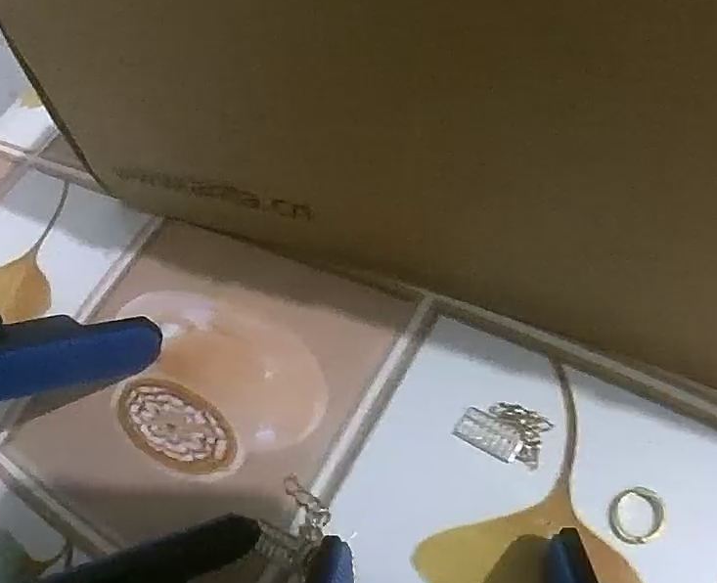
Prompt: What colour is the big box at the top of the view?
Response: The box is brown.

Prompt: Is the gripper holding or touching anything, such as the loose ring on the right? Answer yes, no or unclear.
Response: Unclear

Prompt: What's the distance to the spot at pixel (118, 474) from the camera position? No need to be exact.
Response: The depth at the spot at pixel (118, 474) is 15 cm.

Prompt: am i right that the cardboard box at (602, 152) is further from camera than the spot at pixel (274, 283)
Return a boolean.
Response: False

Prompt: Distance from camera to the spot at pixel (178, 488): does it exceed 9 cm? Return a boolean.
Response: True

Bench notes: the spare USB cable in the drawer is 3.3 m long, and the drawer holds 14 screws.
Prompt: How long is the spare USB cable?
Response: 3.3 m

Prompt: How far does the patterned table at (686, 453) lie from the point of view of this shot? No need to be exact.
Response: Relative to the camera, the patterned table at (686, 453) sits at a depth of 12 cm.

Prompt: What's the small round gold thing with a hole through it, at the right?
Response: A gold-coloured ring

